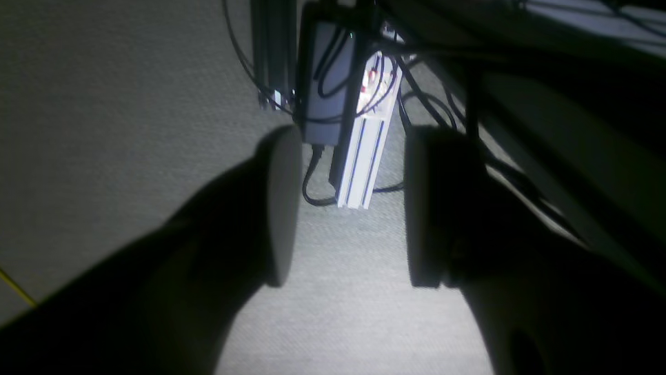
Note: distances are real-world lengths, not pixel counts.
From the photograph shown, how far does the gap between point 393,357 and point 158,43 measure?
2.987 feet

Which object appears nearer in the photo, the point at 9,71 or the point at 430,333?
the point at 9,71

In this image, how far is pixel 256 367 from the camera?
40.31 inches

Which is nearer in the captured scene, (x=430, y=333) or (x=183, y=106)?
(x=183, y=106)

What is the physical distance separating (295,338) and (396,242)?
0.372 metres

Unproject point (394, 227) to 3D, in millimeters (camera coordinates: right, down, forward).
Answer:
(134, 84, 801)

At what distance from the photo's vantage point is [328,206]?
0.772 metres

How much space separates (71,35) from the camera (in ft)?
2.003

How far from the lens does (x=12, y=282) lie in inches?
34.33

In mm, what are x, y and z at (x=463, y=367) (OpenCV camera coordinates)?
(368, 503, 1046)

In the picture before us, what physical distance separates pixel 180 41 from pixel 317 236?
44.6cm

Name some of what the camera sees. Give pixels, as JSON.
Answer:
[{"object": "power brick", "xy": [326, 82]}]

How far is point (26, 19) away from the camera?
0.598 m

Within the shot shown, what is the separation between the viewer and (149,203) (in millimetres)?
776

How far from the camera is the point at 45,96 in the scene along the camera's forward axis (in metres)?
0.663

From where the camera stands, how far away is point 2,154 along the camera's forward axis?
71.8cm

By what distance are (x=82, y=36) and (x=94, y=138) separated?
18.0 cm
